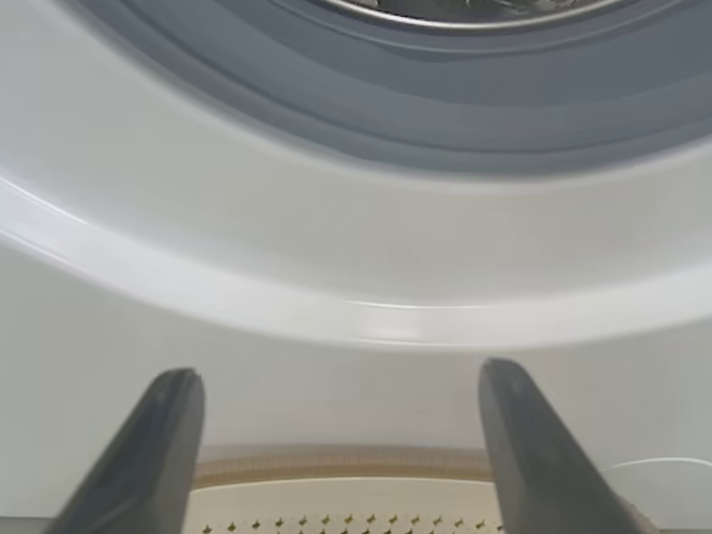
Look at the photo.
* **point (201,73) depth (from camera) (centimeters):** 20
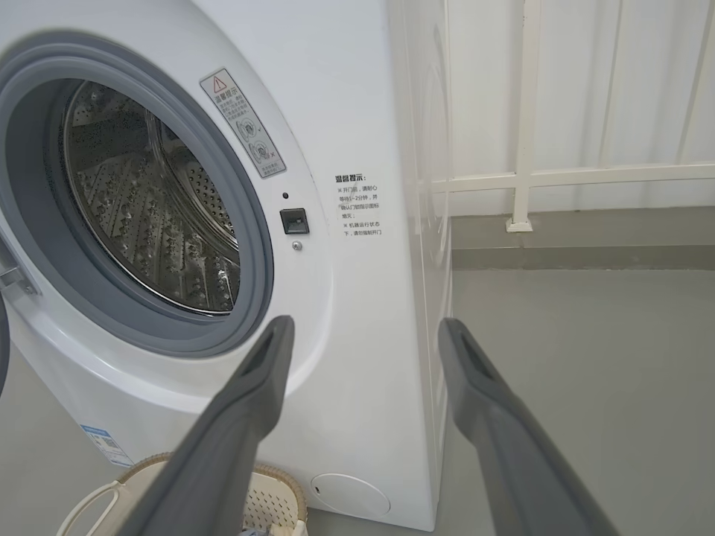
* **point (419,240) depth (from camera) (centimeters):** 28
